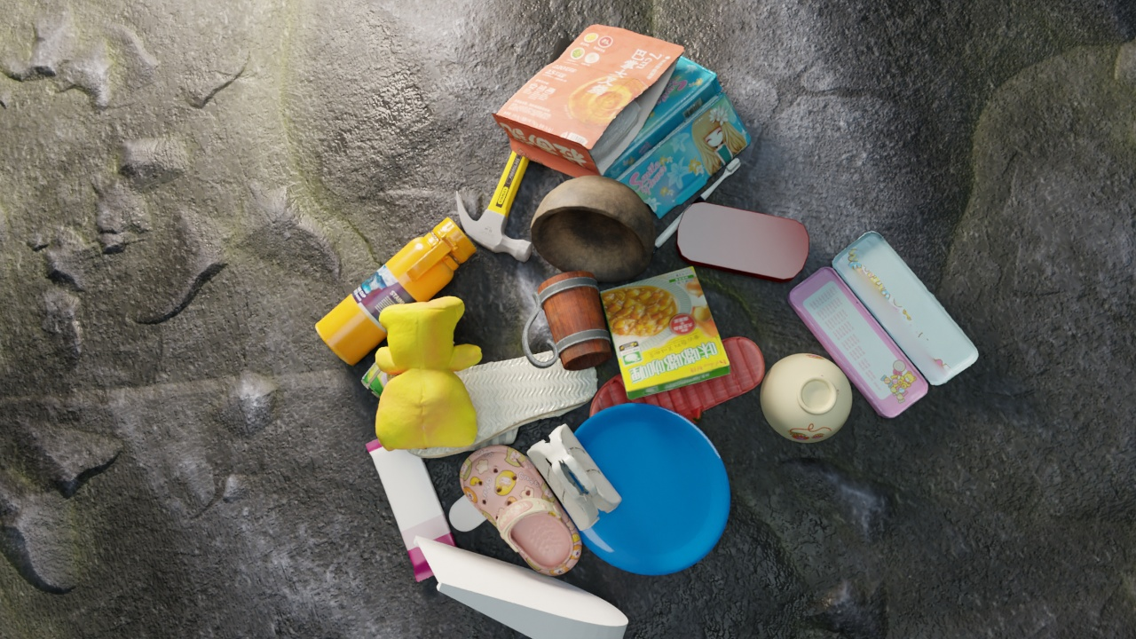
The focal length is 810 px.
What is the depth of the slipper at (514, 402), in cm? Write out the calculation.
Edges: (409, 450), (597, 378)
Actual size across the line of sight ≈ 26.7 cm
Size in the image = √((597 - 409)² + (450 - 378)²) = 201 px
Distance from the camera = focal length × actual size / size in the image = 810 × 26.7 / 201 = 107.6 cm
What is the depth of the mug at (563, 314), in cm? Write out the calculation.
Edges: (568, 272), (569, 370)
Actual size across the line of sight ≈ 12.8 cm
Size in the image = √((569 - 568)² + (370 - 272)²) = 98 px
Distance from the camera = focal length × actual size / size in the image = 810 × 12.8 / 98 = 105.8 cm
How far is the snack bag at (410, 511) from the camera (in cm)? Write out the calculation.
Edges: (376, 440), (428, 578)
Actual size across the line of sight ≈ 19.9 cm
Size in the image = √((428 - 376)² + (578 - 440)²) = 147 px
Distance from the camera = focal length × actual size / size in the image = 810 × 19.9 / 147 = 109.7 cm
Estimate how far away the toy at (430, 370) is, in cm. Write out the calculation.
Edges: (433, 299), (433, 447)
Actual size across the line of sight ≈ 18.6 cm
Size in the image = 447 - 299 = 148 px
Distance from the camera = focal length × actual size / size in the image = 810 × 18.6 / 148 = 101.8 cm
